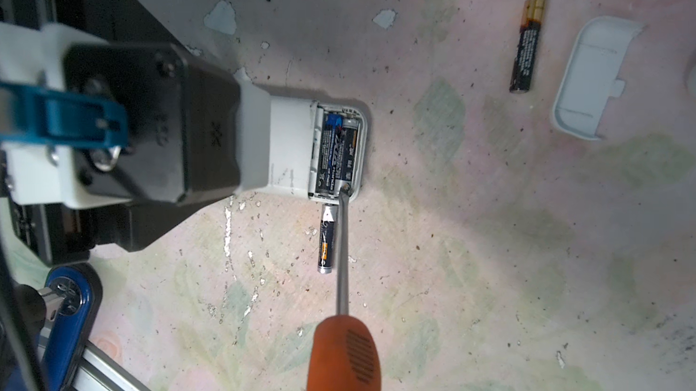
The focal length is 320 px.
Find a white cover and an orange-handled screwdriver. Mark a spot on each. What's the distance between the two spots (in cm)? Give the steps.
White cover: at (592, 76), depth ~ 17.7 cm
Orange-handled screwdriver: at (342, 372), depth ~ 8.5 cm
Gap across the image ~ 18.4 cm
Depth gap = 17.7 - 8.5 = 9.2 cm
Straight-line distance = sqrt(gap across the image**2 + depth gap**2) = sqrt(18.4**2 + 9.2**2) = 20.6 cm
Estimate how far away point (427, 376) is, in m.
0.224
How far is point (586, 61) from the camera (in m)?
0.176
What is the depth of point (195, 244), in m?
0.229
